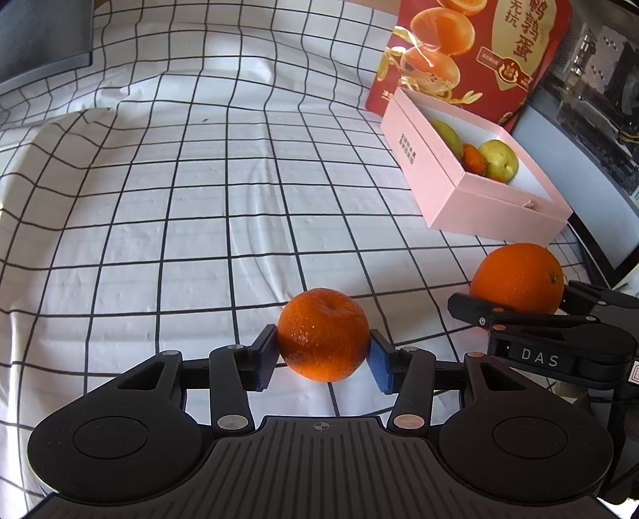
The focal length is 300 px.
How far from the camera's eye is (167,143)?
26.3 centimetres

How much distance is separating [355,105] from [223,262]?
1.107 ft

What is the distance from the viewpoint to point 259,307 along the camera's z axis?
18.1cm

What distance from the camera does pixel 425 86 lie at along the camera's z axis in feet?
1.147

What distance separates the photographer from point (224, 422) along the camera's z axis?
6.0 centimetres

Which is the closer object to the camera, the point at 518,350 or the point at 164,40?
the point at 518,350

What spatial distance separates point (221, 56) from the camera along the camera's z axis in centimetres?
29.1

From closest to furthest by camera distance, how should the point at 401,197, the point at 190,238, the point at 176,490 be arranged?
the point at 176,490 → the point at 190,238 → the point at 401,197

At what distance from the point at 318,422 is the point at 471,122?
0.452 m

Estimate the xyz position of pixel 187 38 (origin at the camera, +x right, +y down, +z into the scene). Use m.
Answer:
(-0.164, -0.279, 0.266)

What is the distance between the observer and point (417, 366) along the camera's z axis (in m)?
0.087

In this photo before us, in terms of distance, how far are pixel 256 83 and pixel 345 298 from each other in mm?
308

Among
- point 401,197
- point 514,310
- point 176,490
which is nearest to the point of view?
point 176,490

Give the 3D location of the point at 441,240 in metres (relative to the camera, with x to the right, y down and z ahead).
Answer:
(0.113, -0.021, 0.262)

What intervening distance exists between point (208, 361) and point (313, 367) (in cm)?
4.9

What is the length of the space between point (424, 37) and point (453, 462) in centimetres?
44.6

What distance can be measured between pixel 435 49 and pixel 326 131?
0.656ft

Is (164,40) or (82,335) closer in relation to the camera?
(82,335)

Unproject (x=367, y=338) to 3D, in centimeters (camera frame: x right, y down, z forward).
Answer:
(2.2, 3.5, 13.3)

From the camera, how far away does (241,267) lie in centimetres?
19.5

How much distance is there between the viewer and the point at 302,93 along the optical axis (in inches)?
13.87

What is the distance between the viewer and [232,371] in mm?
83

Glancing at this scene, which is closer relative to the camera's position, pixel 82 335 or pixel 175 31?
pixel 82 335
